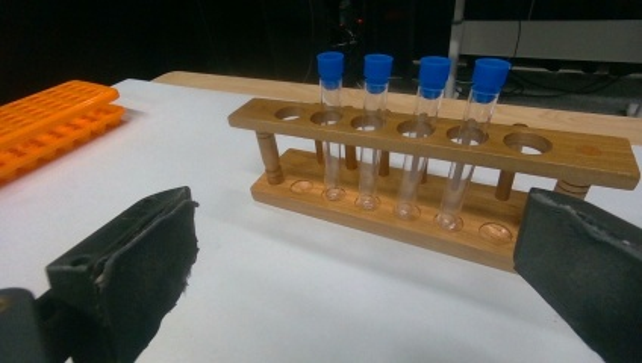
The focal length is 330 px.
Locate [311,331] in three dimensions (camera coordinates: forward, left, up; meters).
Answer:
(0.196, 0.005, -0.090)

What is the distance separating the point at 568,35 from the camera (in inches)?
52.23

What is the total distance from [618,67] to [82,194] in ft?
7.31

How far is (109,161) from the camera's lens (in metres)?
0.39

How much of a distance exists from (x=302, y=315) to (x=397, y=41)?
1.74 meters

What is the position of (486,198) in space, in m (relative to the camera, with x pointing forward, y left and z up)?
(0.244, -0.124, -0.013)

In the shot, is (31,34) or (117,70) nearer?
(31,34)

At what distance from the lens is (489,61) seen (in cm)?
16.8

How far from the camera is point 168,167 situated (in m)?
0.36

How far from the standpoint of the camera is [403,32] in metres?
1.60

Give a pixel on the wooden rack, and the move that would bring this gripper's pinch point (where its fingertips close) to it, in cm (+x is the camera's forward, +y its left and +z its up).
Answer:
(576, 162), offset (4.5, -11.5, 1.6)

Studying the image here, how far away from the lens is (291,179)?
291mm

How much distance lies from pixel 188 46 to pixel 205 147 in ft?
4.51

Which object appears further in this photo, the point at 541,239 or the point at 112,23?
the point at 112,23

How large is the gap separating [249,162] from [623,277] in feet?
1.05

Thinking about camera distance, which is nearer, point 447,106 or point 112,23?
point 447,106

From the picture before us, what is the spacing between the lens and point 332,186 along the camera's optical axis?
0.26m

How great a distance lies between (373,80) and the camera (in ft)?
0.63
